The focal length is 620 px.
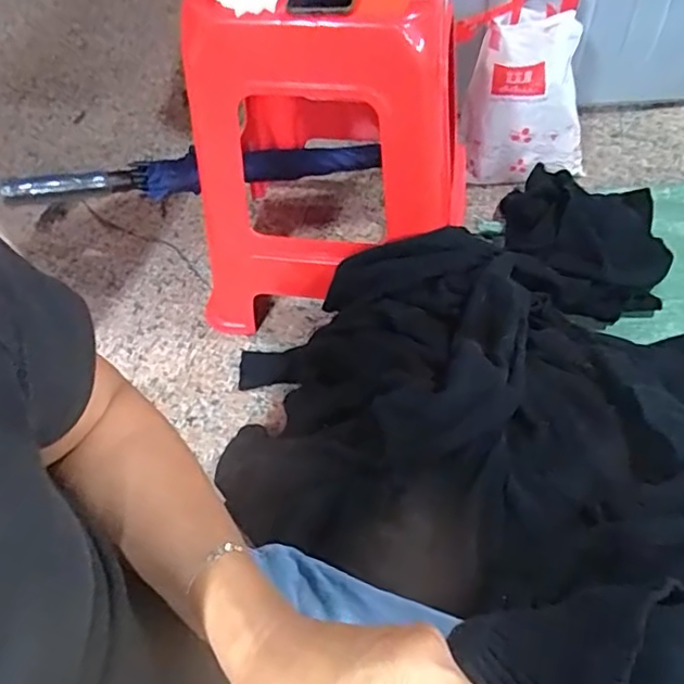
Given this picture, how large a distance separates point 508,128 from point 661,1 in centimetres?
41.6

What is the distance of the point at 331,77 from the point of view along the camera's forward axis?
0.698m

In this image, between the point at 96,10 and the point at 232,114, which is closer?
the point at 232,114

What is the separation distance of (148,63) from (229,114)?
936mm

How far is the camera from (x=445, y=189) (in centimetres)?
83.7

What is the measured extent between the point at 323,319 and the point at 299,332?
0.147ft

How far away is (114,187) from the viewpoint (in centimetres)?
84.3

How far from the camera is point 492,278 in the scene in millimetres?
838

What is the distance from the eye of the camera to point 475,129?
1.139m

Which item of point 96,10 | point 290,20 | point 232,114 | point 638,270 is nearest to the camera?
point 290,20

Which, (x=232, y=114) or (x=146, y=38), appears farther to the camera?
(x=146, y=38)

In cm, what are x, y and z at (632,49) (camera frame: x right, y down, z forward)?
(59.9, -60.3, 123.5)

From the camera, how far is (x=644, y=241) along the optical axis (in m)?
1.004

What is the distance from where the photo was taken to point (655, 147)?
122.3 cm

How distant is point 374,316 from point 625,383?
12.76 inches

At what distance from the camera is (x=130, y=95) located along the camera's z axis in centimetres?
144.5

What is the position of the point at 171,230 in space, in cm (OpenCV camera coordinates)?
(-32.2, -21.0, 117.0)

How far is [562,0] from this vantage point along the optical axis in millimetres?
986

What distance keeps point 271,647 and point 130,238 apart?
3.311 ft

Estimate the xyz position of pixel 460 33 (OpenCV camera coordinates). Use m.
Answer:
(0.193, -0.501, 0.979)

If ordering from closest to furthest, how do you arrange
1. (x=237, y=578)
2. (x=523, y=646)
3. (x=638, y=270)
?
1. (x=237, y=578)
2. (x=523, y=646)
3. (x=638, y=270)

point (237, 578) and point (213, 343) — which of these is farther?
point (213, 343)

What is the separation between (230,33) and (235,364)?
489mm
